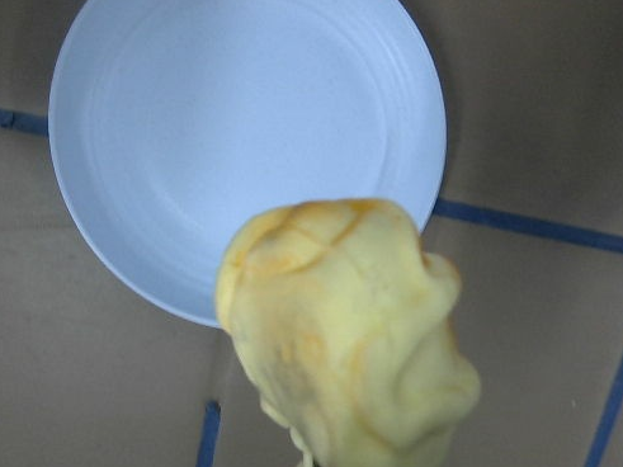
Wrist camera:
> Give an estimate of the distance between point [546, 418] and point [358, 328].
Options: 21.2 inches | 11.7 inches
11.7 inches
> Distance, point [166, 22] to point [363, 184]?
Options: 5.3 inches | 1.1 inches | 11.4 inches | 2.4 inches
5.3 inches
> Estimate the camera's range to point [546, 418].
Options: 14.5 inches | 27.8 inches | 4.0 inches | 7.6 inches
14.5 inches
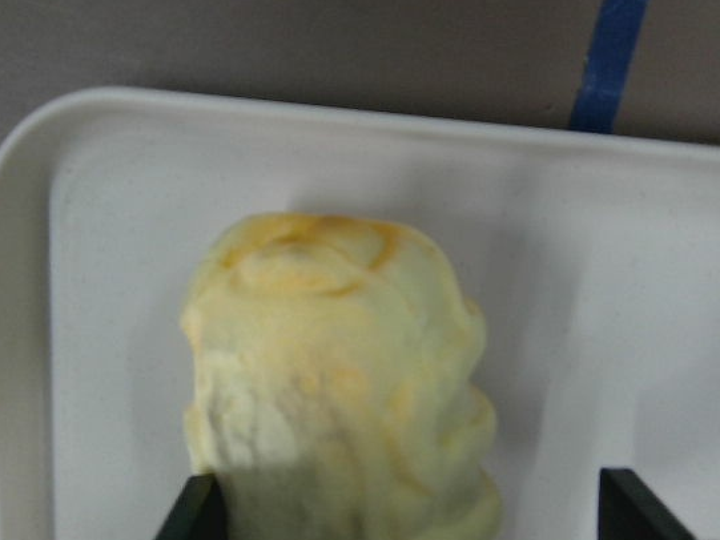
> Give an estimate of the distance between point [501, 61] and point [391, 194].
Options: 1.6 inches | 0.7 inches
1.6 inches
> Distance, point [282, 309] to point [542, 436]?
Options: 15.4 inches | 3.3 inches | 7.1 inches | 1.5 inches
3.3 inches
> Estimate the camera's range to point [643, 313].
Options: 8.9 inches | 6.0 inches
6.0 inches
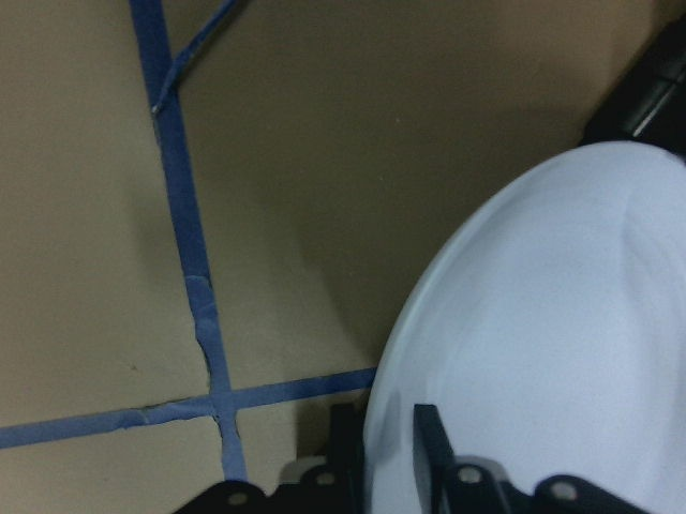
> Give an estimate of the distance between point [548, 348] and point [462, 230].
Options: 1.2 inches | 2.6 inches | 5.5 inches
2.6 inches
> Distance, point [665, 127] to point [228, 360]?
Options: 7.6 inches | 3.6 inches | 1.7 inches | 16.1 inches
7.6 inches
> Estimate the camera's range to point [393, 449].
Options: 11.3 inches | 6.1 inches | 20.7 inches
6.1 inches
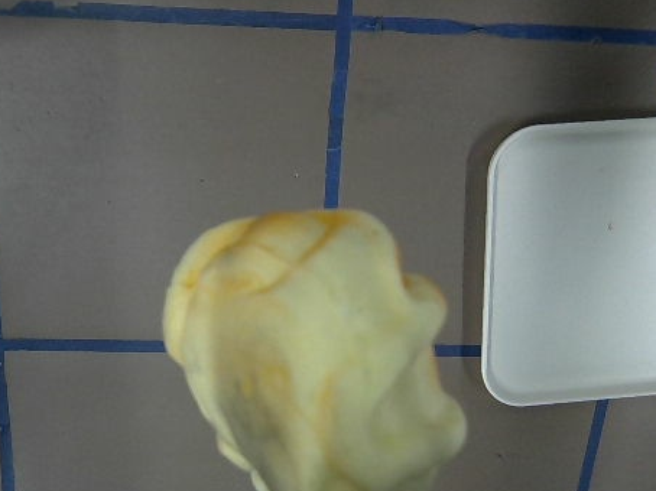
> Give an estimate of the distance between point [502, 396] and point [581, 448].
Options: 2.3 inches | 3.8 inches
3.8 inches
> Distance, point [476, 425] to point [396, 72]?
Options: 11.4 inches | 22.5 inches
11.4 inches
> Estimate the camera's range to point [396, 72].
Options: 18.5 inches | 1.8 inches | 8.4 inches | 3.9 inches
18.5 inches
